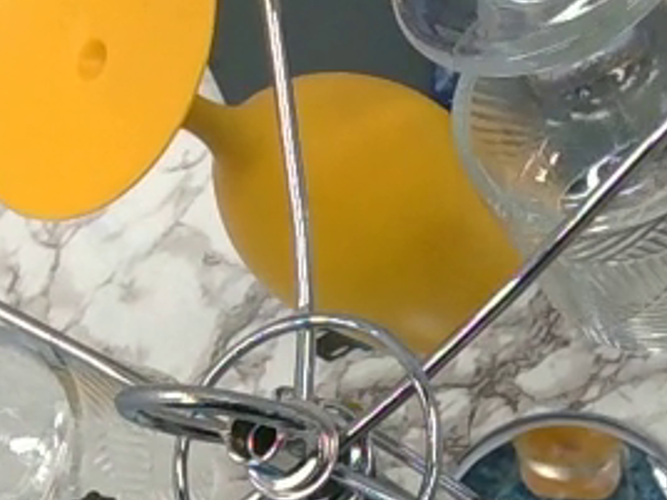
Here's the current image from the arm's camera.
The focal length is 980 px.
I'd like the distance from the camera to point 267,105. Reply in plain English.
The camera depth at point 267,105 is 0.266 meters.
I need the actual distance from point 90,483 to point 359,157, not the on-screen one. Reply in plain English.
The distance from point 90,483 to point 359,157 is 0.114 meters.
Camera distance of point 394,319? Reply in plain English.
Along the camera's viewing axis, point 394,319 is 0.303 meters out.
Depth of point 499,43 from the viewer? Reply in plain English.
Measured from the camera, point 499,43 is 0.179 meters away.
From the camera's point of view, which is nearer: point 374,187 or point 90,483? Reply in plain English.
Out of point 374,187 and point 90,483, closest to the camera is point 90,483.
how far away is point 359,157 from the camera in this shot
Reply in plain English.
In camera coordinates, point 359,157 has a depth of 0.277 meters.
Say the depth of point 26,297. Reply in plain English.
From the lens, point 26,297 is about 0.653 meters away.
